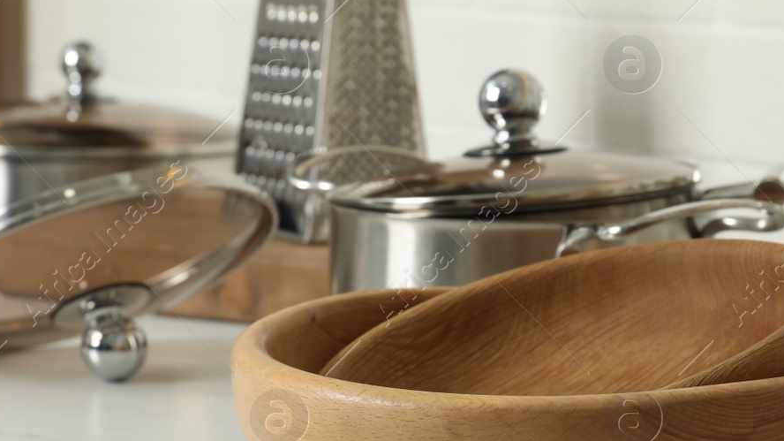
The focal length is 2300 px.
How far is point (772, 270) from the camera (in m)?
0.827
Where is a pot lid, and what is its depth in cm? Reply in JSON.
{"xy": [82, 260], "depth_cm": 107.5}
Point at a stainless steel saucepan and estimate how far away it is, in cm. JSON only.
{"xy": [550, 201], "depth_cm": 96.3}
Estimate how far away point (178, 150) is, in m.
1.225
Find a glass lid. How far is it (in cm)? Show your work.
Location: (492, 166)
Endpoints: (291, 178), (689, 163)
Apparent size = √((689 − 291)² + (178 − 163)²) = 398 px
Real size ≈ 17.1 cm
Depth = focal length × real size ÷ apparent size = 2300 × 17.1 ÷ 398 = 98.8 cm
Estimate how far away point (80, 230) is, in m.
1.046
